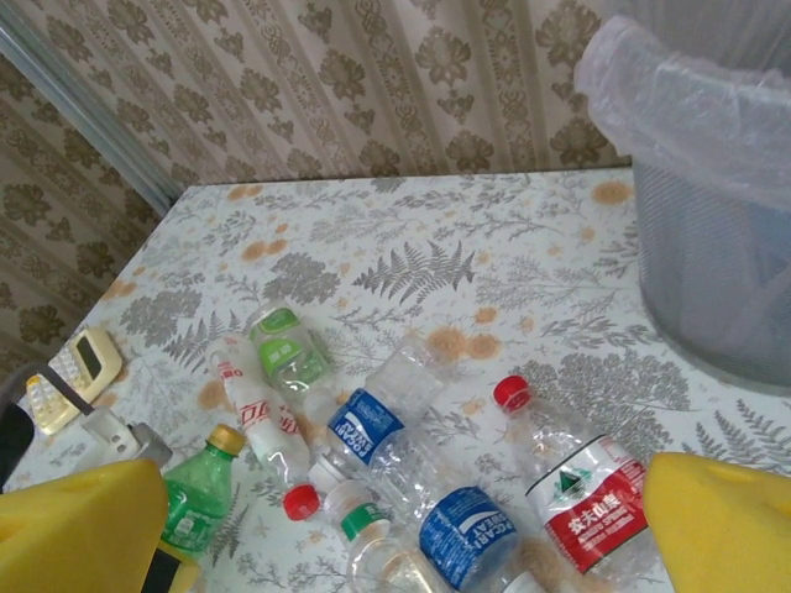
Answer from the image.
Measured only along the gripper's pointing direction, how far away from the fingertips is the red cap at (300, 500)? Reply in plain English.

About 9.0in.

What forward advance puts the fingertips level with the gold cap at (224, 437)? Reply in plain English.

Around 10.1in forward.

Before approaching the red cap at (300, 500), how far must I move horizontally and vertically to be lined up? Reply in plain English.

3.3in left and 10.2in down should do it.

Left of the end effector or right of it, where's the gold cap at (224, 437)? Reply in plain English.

Left for the gold cap at (224, 437).

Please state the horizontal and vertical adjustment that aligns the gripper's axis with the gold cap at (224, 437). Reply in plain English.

The gripper should go 5.9in left and 8.5in down.

